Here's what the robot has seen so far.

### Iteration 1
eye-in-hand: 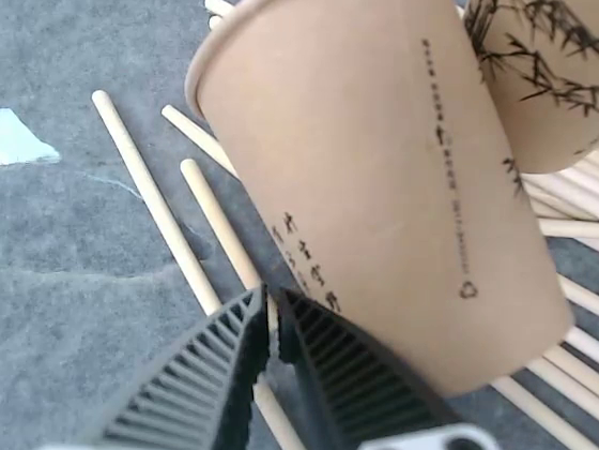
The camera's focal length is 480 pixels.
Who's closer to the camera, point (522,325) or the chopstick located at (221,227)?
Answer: Should be point (522,325).
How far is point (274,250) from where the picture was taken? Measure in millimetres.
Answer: Maybe 159mm.
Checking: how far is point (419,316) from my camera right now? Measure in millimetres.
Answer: Depth: 102mm.
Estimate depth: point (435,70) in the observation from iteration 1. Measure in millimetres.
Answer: About 98mm from the camera.

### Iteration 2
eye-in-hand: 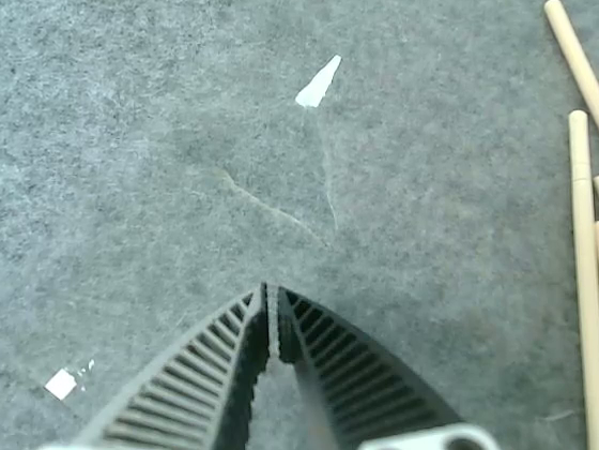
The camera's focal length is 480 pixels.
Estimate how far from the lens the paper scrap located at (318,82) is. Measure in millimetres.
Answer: It's 179mm away.
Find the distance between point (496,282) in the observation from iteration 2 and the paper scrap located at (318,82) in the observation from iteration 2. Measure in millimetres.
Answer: 94mm or so.

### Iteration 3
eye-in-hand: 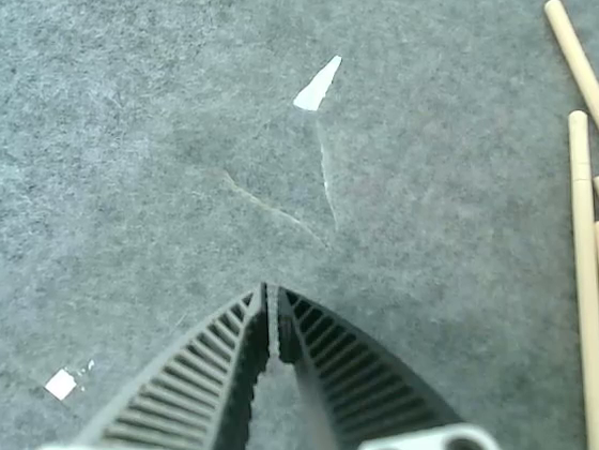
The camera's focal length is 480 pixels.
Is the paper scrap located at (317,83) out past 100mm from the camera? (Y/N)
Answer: Y
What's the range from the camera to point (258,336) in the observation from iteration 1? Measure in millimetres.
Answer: Roughly 114mm.

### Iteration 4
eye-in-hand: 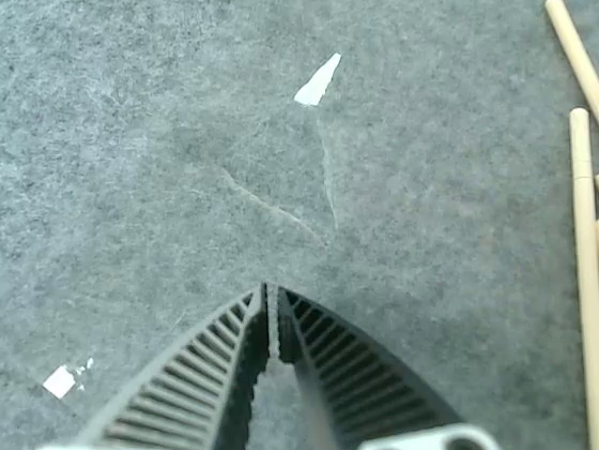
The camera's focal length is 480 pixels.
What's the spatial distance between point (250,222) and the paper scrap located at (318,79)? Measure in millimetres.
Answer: The distance is about 59mm.

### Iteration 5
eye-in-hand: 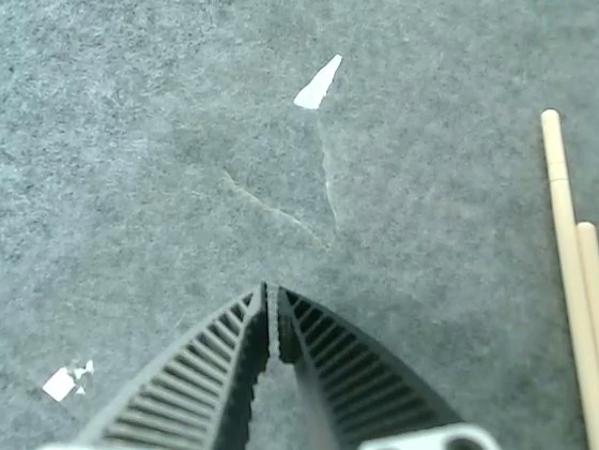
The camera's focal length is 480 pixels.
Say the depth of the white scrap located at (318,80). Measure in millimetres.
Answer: Looks like 178mm.
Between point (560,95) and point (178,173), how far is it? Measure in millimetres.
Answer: ~139mm
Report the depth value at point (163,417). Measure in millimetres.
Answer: Approximately 86mm.

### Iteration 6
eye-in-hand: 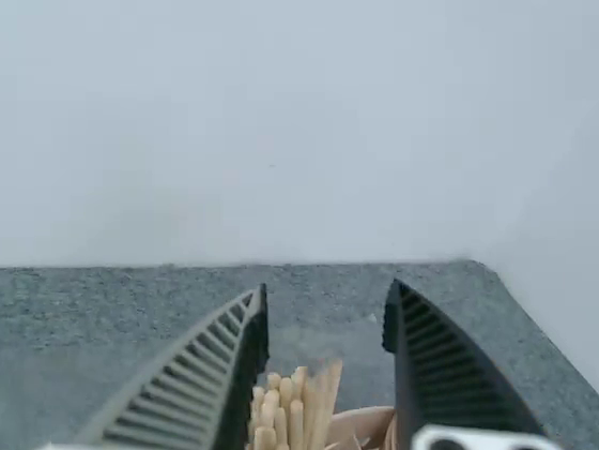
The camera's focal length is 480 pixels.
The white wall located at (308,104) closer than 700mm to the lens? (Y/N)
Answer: Y
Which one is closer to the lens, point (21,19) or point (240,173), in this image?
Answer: Point (21,19) is in front.
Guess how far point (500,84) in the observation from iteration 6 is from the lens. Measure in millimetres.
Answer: Roughly 511mm.
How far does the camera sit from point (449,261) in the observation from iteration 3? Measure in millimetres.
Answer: The camera is 159mm from point (449,261) in the observation from iteration 3.
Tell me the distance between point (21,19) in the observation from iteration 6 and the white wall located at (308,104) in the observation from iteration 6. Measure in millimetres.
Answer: roughly 226mm
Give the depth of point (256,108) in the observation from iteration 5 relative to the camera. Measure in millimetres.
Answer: Point (256,108) in the observation from iteration 5 sits about 176mm away.
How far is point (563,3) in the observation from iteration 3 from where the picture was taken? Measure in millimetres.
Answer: 183mm or so.
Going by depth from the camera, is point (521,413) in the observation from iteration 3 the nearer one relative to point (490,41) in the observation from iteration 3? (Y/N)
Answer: Y
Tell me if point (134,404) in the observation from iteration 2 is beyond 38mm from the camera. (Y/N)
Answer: Y
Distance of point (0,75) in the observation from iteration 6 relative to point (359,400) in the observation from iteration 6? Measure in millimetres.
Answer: They're about 399mm apart.
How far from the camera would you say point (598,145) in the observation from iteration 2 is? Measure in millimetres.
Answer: Estimated at 167mm.
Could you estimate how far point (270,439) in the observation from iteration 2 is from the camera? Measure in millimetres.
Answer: I'd say 146mm.
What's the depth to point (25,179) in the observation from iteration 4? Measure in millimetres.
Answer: The camera is 173mm from point (25,179) in the observation from iteration 4.
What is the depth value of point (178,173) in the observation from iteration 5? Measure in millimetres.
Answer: Depth: 171mm.
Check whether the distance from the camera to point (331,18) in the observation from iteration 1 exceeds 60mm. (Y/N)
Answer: Y
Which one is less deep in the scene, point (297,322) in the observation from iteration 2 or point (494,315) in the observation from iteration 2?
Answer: It looks like point (297,322) in the observation from iteration 2 is nearer.
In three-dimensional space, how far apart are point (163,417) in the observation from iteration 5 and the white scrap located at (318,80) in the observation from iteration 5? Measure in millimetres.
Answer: 130mm
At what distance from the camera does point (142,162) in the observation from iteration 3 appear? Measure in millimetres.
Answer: About 174mm.
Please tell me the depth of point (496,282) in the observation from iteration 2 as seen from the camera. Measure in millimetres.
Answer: That's 156mm.
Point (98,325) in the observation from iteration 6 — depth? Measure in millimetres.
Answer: Approximately 421mm.
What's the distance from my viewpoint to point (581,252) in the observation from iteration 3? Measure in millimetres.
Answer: Roughly 152mm.
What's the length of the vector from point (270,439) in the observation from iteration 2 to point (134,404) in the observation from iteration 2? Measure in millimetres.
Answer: I'd say 68mm.
